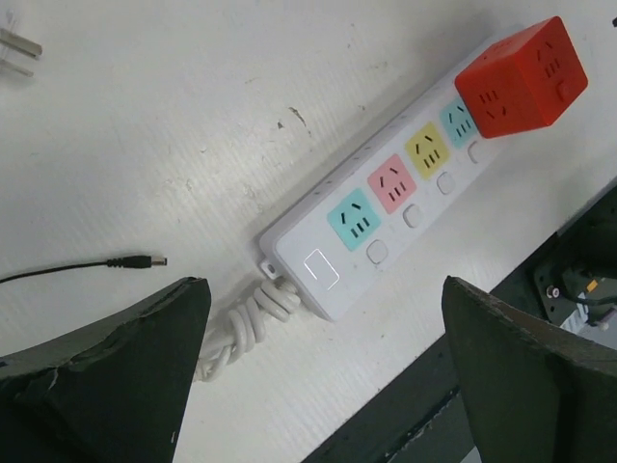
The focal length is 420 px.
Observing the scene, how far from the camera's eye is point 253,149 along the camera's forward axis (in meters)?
0.297

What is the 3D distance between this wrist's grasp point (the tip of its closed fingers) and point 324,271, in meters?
0.144

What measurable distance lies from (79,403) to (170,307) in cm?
4.2

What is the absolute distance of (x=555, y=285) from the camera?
43.6 cm

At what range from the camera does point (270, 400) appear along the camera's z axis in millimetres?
313

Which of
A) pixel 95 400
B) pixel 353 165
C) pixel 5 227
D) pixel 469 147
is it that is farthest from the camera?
pixel 469 147

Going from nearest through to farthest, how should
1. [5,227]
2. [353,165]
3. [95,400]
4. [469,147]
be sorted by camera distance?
[95,400] → [5,227] → [353,165] → [469,147]

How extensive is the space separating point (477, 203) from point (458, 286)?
29.0cm

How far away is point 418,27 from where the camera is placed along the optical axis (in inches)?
13.72

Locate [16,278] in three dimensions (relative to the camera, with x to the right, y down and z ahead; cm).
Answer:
(-16.5, 2.7, 24.3)

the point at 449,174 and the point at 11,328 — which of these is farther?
the point at 449,174

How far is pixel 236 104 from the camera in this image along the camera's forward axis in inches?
11.41

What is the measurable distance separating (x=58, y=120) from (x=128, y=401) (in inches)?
8.37

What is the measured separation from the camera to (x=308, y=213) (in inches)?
11.21

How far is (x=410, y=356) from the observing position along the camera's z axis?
36.7cm

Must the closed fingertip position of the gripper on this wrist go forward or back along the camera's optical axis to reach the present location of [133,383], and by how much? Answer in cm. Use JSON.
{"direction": "back", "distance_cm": 5.3}

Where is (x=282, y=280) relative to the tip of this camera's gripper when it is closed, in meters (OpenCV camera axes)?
(-0.024, 0.015, 0.156)

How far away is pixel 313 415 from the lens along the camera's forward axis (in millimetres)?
329

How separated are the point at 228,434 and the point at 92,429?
0.247 metres

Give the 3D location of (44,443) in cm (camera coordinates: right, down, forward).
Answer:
(-4.2, 3.4, 6.7)

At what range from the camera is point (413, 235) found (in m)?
0.324

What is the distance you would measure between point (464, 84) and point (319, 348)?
23.7 centimetres

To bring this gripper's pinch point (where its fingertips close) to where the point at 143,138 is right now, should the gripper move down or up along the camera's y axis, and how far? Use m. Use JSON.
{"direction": "up", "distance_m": 0.078}

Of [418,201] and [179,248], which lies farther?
[418,201]

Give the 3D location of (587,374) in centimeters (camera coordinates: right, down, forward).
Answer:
(4.5, 2.3, 6.4)

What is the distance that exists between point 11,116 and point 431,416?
0.393 metres
